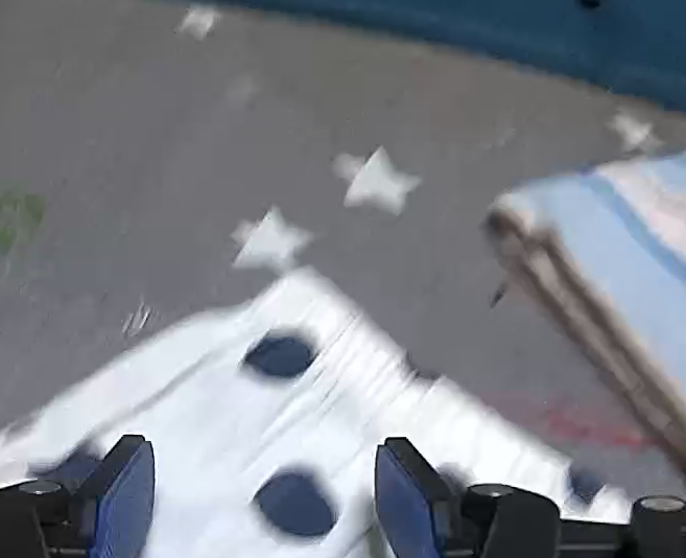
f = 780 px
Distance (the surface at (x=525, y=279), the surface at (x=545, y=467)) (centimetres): 7.1
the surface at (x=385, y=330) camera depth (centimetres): 22.5
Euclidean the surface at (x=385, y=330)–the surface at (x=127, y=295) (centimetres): 7.6
